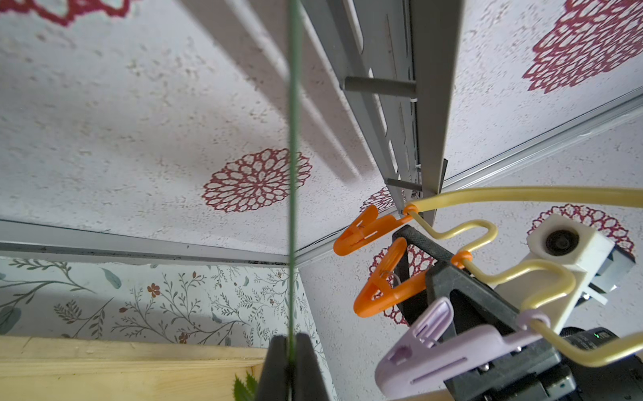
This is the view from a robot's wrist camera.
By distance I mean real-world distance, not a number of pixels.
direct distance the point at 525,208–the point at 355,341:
0.535 m.
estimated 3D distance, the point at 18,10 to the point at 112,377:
0.296 m.
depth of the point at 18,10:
0.125 m.
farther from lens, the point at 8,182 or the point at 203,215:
The point at 203,215.
